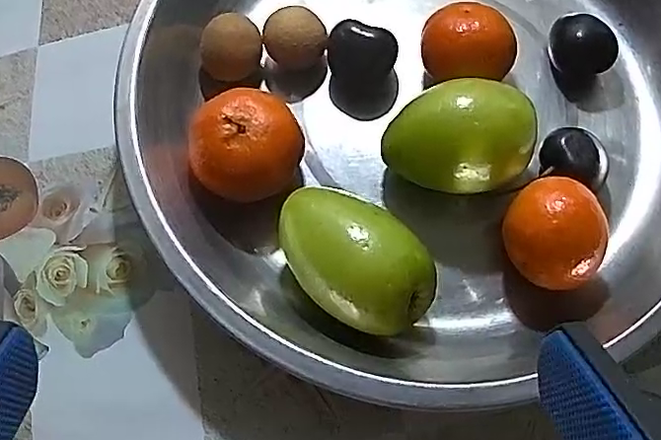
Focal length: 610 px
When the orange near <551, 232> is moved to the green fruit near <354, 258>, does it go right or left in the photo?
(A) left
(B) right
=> (A) left
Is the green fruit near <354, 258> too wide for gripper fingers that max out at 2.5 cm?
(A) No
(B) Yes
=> (B) Yes
